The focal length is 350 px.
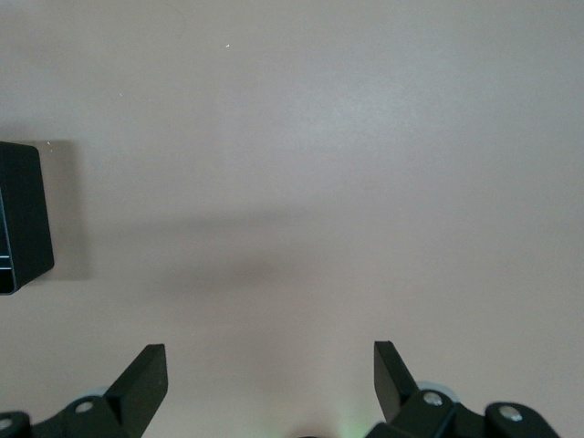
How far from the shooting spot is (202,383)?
0.682 metres

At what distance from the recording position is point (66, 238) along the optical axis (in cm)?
63.4

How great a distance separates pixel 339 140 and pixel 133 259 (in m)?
0.424

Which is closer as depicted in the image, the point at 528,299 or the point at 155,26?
the point at 155,26

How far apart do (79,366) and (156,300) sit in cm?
21.4

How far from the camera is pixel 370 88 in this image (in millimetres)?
574

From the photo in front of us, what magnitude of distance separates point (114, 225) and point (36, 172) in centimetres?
15.1

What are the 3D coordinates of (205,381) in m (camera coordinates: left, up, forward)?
(0.172, -0.313, 0.681)

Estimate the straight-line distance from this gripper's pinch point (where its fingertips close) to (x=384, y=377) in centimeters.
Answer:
5.4

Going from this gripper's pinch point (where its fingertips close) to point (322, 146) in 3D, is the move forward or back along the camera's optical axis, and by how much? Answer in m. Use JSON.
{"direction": "forward", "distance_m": 0.429}

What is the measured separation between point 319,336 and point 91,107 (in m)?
0.567

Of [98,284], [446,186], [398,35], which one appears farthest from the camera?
[98,284]

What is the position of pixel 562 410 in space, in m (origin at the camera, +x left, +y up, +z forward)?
(-0.512, -0.362, 0.670)

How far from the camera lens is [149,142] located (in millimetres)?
599

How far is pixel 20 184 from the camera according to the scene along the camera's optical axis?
54.9 centimetres

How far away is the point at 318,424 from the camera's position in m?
0.692

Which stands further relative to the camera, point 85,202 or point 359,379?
point 359,379

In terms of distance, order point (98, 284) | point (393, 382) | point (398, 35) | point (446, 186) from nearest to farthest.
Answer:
point (393, 382) < point (398, 35) < point (446, 186) < point (98, 284)

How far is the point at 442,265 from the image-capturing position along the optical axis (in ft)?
2.050

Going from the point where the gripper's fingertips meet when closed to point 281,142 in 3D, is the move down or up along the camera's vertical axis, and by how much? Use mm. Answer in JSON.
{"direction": "up", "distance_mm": 190}

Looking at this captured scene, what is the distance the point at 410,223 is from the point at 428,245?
5.2 cm

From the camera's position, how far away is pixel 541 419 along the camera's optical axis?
94 mm

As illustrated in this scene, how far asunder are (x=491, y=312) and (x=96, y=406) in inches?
27.05

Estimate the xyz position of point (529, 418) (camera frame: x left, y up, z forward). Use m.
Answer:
(-0.062, -0.053, 0.093)

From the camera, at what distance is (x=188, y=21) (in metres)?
0.562

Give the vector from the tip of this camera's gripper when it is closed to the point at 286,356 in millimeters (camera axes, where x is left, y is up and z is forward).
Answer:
(5, -197, 502)
